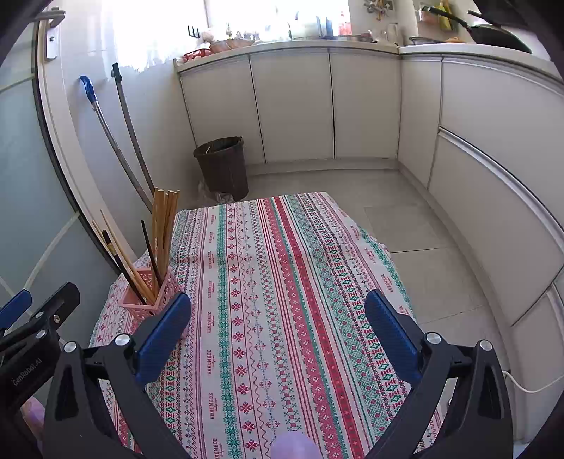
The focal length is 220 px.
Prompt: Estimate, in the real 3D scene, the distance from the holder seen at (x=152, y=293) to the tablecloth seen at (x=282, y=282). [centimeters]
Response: Close to 22.4cm.

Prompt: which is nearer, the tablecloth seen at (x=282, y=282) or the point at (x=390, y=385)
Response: The point at (x=390, y=385) is closer to the camera.

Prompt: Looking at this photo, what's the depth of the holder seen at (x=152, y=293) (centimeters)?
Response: Its depth is about 29.2cm.

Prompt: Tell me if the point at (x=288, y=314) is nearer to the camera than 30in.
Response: yes

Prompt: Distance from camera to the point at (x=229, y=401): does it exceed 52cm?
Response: no

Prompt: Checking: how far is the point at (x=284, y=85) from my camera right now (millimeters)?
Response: Estimated at 935mm.

